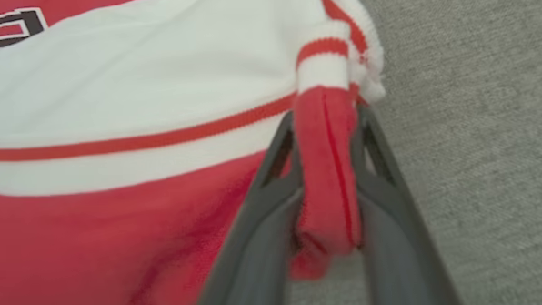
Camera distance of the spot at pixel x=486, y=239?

4.5 inches

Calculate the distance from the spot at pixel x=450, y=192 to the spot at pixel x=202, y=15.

3.3 inches

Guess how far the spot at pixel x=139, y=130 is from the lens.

4.8 inches

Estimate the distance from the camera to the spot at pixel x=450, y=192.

4.8 inches

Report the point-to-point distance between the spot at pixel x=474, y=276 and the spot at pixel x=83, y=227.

3.9 inches

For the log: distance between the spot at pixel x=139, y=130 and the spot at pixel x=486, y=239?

3.7 inches

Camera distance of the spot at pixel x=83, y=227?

4.7 inches

